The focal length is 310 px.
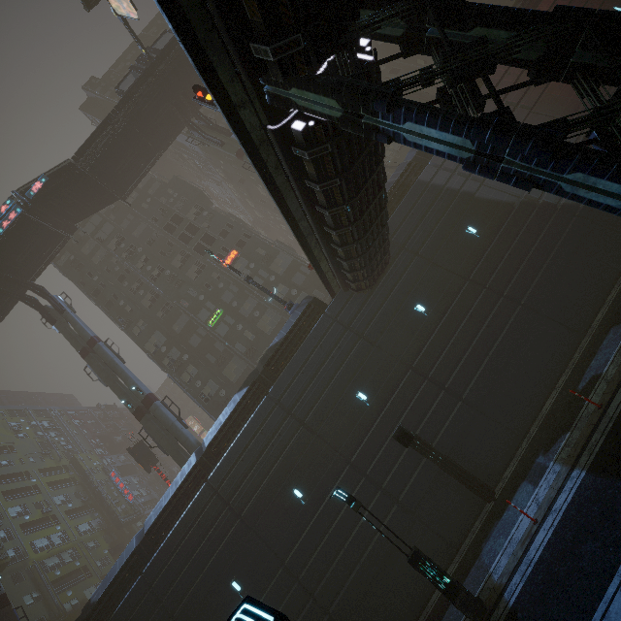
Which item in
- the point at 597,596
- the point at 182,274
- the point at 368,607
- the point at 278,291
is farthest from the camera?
the point at 182,274

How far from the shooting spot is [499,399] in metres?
15.5

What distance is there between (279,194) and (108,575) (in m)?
24.2

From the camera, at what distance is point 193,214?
4022cm

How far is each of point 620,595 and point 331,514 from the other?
11.8 m

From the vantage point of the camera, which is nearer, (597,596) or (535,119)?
(597,596)

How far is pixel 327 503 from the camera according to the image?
1596 centimetres

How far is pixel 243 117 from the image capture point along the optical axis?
7918 millimetres

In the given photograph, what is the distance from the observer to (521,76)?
20766 mm

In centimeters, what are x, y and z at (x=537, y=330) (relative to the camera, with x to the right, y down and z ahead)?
(1169, 103, 1602)

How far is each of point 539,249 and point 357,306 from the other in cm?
1031

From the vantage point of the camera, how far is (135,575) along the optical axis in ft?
58.5

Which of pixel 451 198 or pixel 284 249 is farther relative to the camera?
pixel 284 249

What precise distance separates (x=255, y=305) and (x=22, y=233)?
22.7 metres

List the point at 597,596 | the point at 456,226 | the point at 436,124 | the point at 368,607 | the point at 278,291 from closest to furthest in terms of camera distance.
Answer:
the point at 436,124
the point at 597,596
the point at 368,607
the point at 456,226
the point at 278,291

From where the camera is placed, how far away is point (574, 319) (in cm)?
1572

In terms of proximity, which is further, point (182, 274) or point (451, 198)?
point (182, 274)

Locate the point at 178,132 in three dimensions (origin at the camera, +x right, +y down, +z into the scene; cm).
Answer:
(-1402, -1885, 3288)

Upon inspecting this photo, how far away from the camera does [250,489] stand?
675 inches

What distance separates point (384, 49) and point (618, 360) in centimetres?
4311

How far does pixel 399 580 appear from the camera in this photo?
1441cm

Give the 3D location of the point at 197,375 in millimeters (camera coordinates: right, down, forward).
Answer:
(-11394, 6504, 31297)

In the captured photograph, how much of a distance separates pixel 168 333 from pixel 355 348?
2484cm
